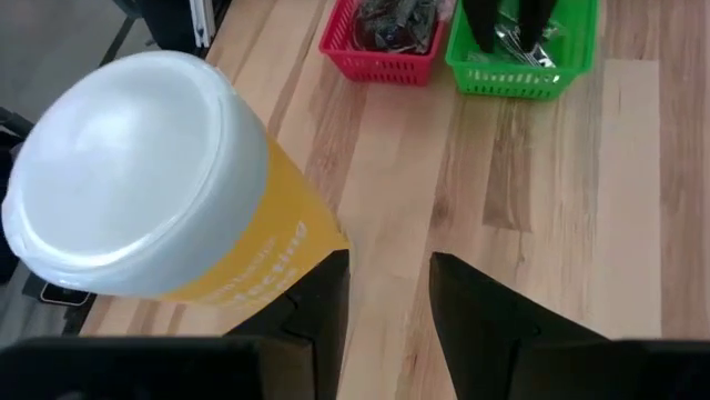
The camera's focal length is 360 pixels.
the green tray at (489,77) fingertip range:
27.2 cm
